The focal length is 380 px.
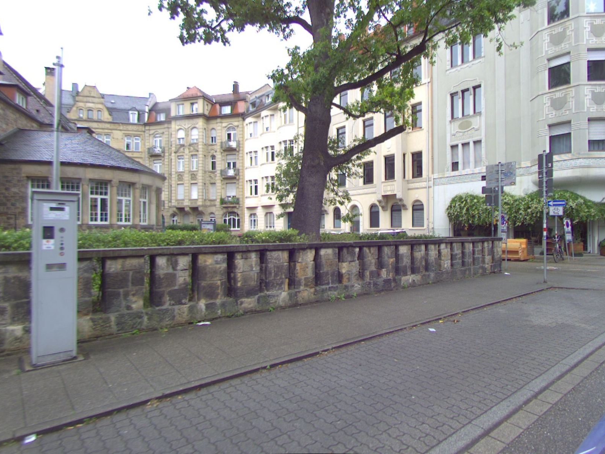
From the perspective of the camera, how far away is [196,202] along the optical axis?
5060 cm

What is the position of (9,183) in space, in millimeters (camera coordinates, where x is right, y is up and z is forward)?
(-15849, 2265, 21115)

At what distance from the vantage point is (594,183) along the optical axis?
19608 millimetres

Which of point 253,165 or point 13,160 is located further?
point 253,165

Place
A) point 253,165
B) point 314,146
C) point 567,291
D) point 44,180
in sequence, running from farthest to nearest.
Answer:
point 253,165, point 44,180, point 314,146, point 567,291

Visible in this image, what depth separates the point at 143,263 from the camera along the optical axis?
5.13m

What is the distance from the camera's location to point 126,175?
77.7 feet

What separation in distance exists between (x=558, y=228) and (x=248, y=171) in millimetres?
34738

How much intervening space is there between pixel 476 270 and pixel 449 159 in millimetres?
17395

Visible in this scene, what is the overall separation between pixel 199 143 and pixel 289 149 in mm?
38953

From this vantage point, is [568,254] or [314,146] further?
[568,254]

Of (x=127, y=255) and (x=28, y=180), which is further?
(x=28, y=180)

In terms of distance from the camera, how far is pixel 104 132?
53806 mm

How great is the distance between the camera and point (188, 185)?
51.0m

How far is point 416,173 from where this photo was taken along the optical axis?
1151 inches

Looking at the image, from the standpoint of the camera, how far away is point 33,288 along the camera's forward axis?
13.1 ft

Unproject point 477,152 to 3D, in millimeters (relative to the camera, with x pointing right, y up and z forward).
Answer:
(11873, 4841, 24819)

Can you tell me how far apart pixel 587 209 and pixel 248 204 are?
35739 mm

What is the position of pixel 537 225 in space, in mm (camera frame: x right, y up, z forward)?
(16728, 98, 25904)

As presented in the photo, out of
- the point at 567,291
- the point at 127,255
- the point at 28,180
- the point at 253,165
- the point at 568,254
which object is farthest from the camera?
the point at 253,165

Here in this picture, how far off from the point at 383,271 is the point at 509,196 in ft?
59.1

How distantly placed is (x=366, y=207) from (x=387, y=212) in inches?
94.6

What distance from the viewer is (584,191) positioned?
19858mm
